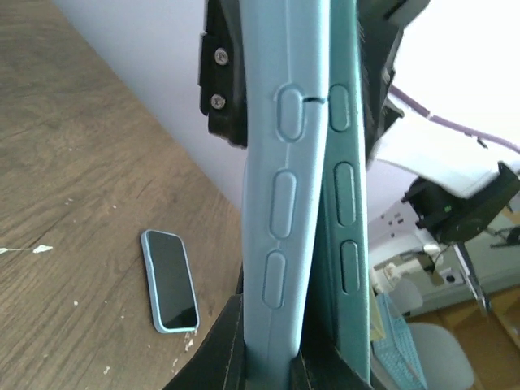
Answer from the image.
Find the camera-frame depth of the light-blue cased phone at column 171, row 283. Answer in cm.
Roughly 46 centimeters.
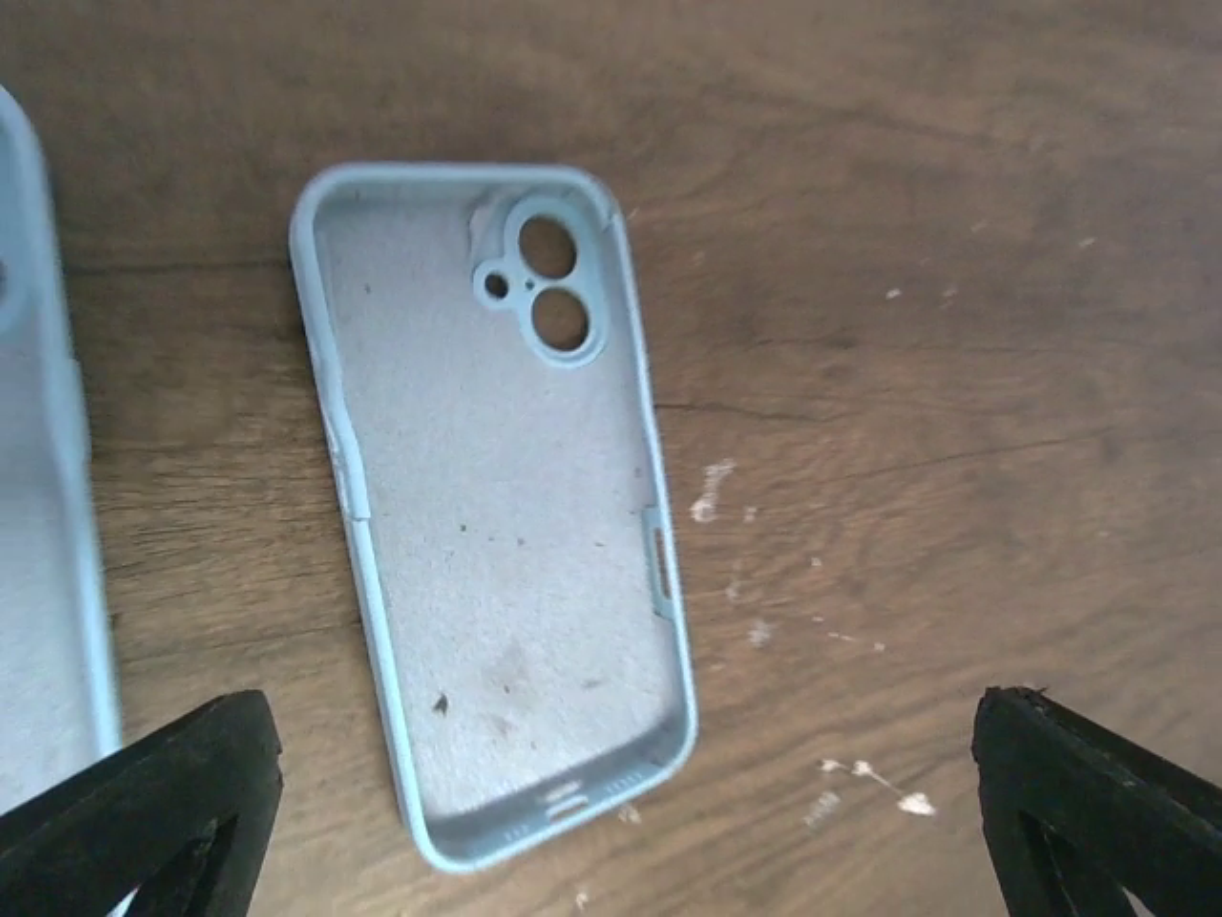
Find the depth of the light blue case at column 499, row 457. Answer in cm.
Roughly 17 centimeters.
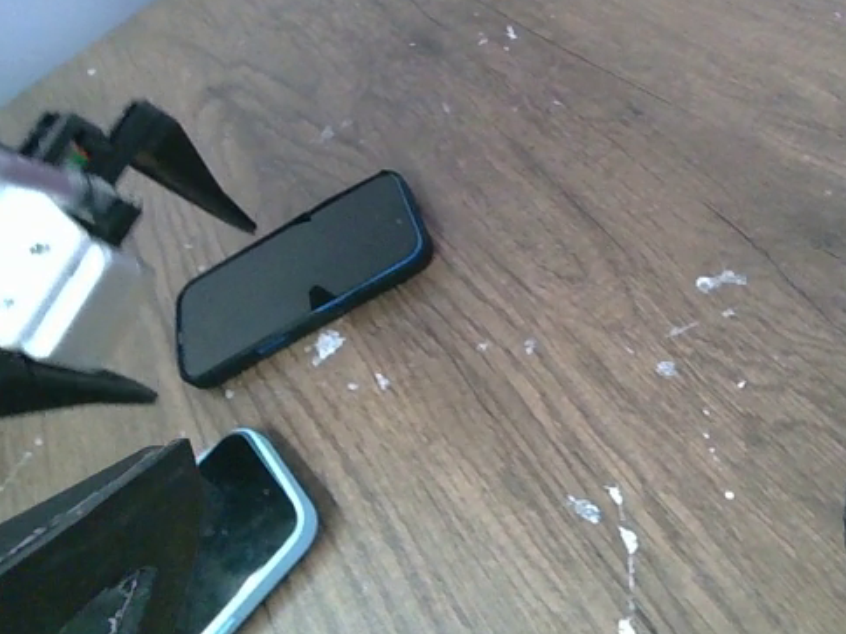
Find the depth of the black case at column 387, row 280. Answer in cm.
Roughly 35 centimeters.
